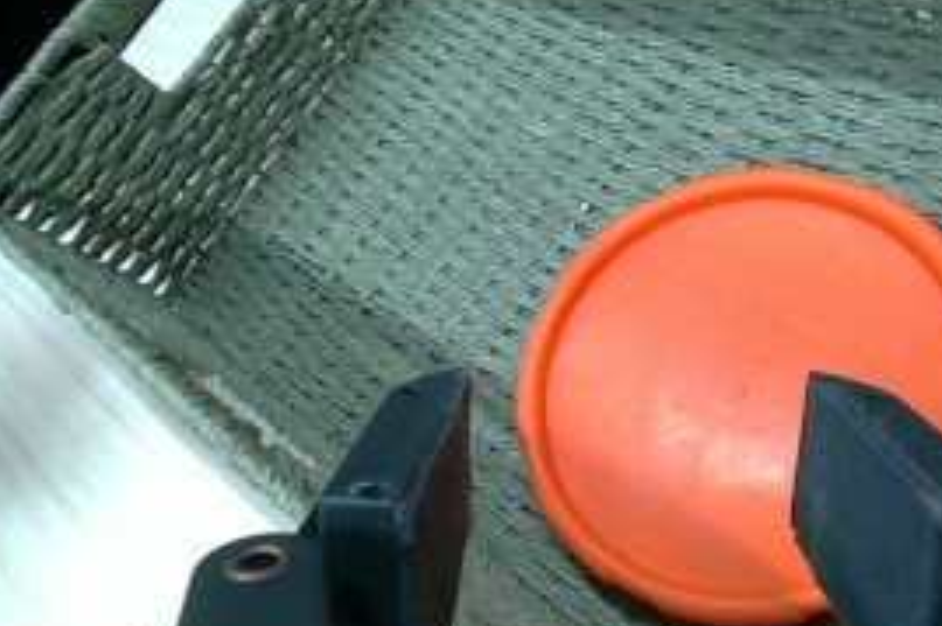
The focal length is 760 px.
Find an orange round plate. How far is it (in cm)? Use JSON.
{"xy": [775, 274], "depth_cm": 24.7}
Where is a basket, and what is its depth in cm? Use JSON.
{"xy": [306, 222], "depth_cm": 38.1}
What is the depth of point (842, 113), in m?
0.284
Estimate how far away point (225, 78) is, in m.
0.364
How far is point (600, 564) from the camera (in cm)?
23.2
